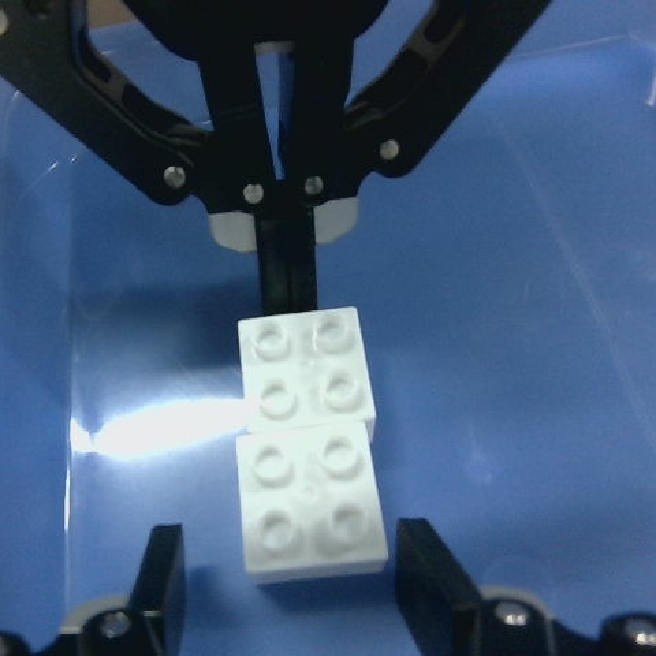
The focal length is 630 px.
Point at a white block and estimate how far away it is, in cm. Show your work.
Location: (313, 525)
Opposite edges: (302, 429), (318, 577)
Size in the image = √((318 − 302)² + (577 − 429)²) = 149 px
Real size ≈ 3.3 cm
Depth = focal length × real size ÷ size in the image = 630 × 3.3 ÷ 149 = 14.0 cm
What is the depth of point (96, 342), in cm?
19.6
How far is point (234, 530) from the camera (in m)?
0.164
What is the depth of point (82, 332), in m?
0.198
